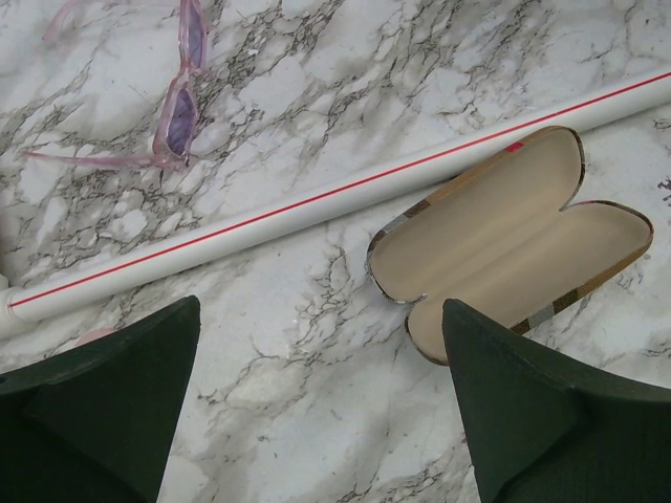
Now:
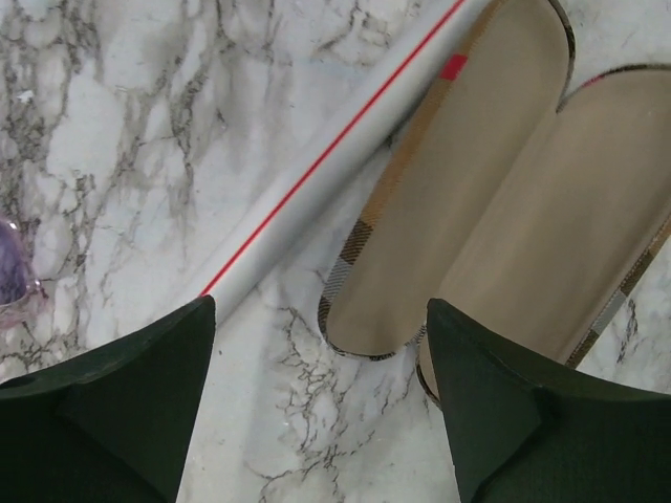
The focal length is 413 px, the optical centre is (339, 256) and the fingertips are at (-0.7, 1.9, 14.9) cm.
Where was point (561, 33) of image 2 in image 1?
[578, 167]
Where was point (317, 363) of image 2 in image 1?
[339, 291]
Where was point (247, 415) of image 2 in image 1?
[272, 304]
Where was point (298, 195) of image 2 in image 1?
[381, 179]
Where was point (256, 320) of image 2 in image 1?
[315, 245]
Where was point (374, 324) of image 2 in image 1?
[396, 275]
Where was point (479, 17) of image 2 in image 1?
[538, 131]
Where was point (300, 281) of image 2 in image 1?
[356, 235]
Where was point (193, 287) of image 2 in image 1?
[285, 202]
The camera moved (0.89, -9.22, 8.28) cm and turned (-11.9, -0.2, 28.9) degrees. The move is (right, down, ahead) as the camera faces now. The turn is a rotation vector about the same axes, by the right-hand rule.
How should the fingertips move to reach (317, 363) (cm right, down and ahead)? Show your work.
Match in image 1: (339, 291)
Lens distortion: small
Corrected for the turn = (339, 291) rotated by (11.9, 0.2, -28.9) degrees = (336, 204)
Disparity in y = 204 - 363 = -159 px
Pixels from centre = 204 - 256 = -52 px
Depth = (focal length * move down - pixels from centre * move ahead) / disparity = (413 * (-9.22) - (-52) * 8.28) / (-159) = (-3807.86 - (-430.56)) / (-159) = -3377.3 / (-159) = 21.2 cm
Right of the camera = (x - centre x) * depth / focal length = (317 - 339) * 21.2 / 413 = -1.1 cm
Down from the camera = (y - centre y) * depth / focal length = (363 - 256) * 21.2 / 413 = 5.5 cm
From the fingertips = (right, down, depth) - fingertips = (-1.1, 5.5, 21.2) - (-0.7, 1.9, 14.9) = (-0.4, 3.6, 6.3) cm
Between the fingers? no
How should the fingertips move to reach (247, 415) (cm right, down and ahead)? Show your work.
Match in image 1: (272, 304)
Lens distortion: small
Corrected for the turn = (272, 304) rotated by (11.9, 0.2, -28.9) degrees = (284, 247)
Disparity in y = 247 - 415 = -168 px
Pixels from centre = 247 - 256 = -9 px
Depth = (focal length * move down - pixels from centre * move ahead) / disparity = (413 * (-9.22) - (-9) * 8.28) / (-168) = (-3807.86 - (-74.52)) / (-168) = -3733.34 / (-168) = 22.2 cm
Right of the camera = (x - centre x) * depth / focal length = (247 - 339) * 22.2 / 413 = -4.9 cm
Down from the camera = (y - centre y) * depth / focal length = (415 - 256) * 22.2 / 413 = 8.5 cm
From the fingertips = (right, down, depth) - fingertips = (-4.9, 8.5, 22.2) - (-0.7, 1.9, 14.9) = (-4.2, 6.6, 7.3) cm
Between the fingers? no
